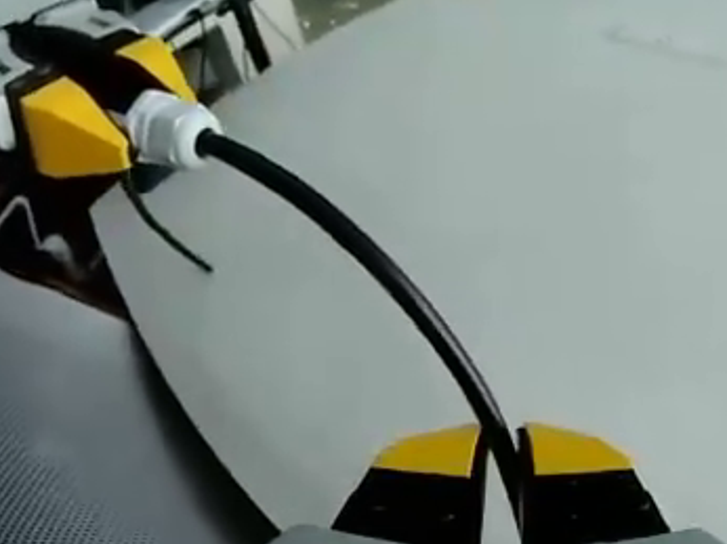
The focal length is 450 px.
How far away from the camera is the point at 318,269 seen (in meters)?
0.319

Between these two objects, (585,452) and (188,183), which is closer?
(585,452)

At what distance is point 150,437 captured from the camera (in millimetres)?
266

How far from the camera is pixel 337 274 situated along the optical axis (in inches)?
12.23

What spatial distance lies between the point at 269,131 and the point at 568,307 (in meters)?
0.385

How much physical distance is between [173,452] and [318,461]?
0.111 metres

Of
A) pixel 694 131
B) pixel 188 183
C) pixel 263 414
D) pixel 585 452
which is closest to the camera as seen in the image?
pixel 585 452

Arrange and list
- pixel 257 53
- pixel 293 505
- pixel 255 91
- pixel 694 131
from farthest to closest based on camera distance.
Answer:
1. pixel 257 53
2. pixel 255 91
3. pixel 694 131
4. pixel 293 505

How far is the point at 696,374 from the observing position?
0.588 feet

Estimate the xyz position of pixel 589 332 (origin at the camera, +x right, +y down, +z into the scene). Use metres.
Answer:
(0.121, 0.037, 0.220)

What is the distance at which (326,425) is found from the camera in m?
0.241

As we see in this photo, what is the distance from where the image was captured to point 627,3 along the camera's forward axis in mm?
490

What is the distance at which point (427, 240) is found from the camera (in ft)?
1.000

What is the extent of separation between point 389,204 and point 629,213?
17.8 cm

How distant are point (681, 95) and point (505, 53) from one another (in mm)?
217

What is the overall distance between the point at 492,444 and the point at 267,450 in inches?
6.83

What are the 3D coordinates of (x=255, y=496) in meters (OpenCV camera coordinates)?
(-0.068, 0.126, 0.225)

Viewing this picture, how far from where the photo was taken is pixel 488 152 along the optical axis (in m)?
0.347

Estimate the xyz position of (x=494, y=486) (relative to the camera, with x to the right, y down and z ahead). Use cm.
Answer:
(5.5, 10.4, 18.9)

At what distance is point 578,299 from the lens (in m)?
0.235

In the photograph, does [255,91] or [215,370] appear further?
[255,91]

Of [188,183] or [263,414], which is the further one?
[188,183]

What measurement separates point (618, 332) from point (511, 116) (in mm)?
238
